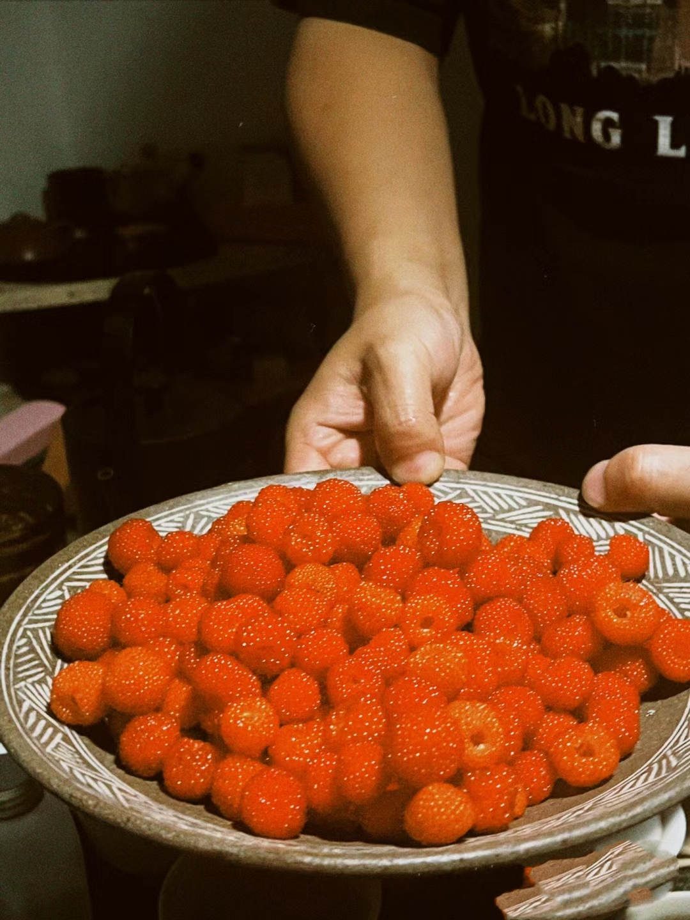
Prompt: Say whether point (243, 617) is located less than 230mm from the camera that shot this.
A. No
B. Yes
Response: A

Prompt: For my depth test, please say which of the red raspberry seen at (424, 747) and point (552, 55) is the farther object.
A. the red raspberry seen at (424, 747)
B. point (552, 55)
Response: B

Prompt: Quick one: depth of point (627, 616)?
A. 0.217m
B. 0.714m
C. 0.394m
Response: C

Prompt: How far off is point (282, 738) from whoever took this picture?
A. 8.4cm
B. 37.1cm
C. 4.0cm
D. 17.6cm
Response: B

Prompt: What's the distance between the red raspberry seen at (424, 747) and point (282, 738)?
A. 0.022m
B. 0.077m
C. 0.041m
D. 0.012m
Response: C

